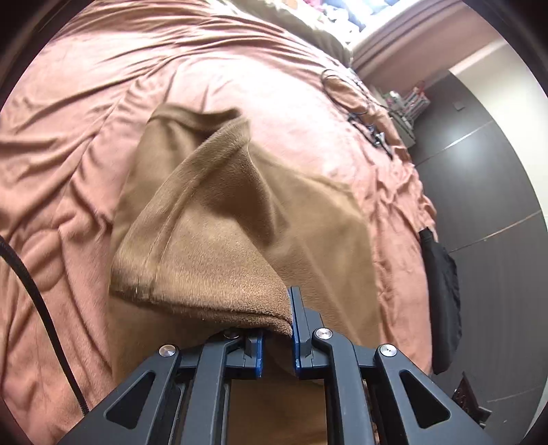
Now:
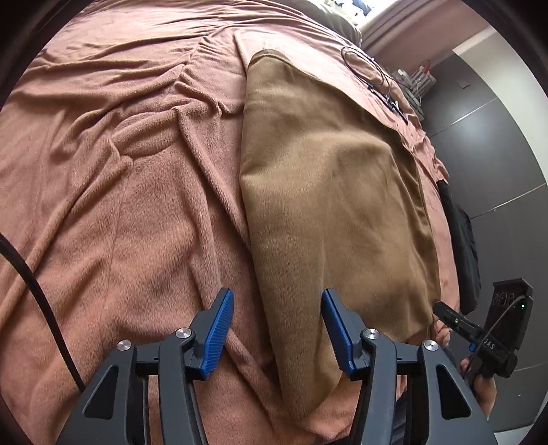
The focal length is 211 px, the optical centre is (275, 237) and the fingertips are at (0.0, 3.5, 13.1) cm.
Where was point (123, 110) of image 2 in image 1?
[23, 230]
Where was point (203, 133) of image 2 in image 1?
[86, 264]
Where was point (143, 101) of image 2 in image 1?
[39, 215]
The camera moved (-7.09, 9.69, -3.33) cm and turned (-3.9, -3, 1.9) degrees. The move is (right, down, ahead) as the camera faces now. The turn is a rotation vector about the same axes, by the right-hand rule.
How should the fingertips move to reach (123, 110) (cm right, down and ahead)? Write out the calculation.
In image 1: (23, 230)
Lens distortion: too large to triangulate
Depth ≈ 11.2 cm
Right of the camera ≈ -12.2 cm
Down from the camera ≈ -10.1 cm
From the fingertips = (right, down, depth) − fingertips = (-12.2, -10.1, 11.2) − (0.0, 3.5, 13.1) = (-12.2, -13.6, -1.9) cm
Would the fingertips close on that exact spot? no
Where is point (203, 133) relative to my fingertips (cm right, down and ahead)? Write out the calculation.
In image 1: (86, 264)
Lens distortion: too large to triangulate
Depth ≈ 14.5 cm
Right of the camera ≈ -5.7 cm
Down from the camera ≈ -8.2 cm
From the fingertips = (right, down, depth) − fingertips = (-5.7, -8.2, 14.5) − (0.0, 3.5, 13.1) = (-5.7, -11.7, 1.4) cm
Would the fingertips close on that exact spot? no
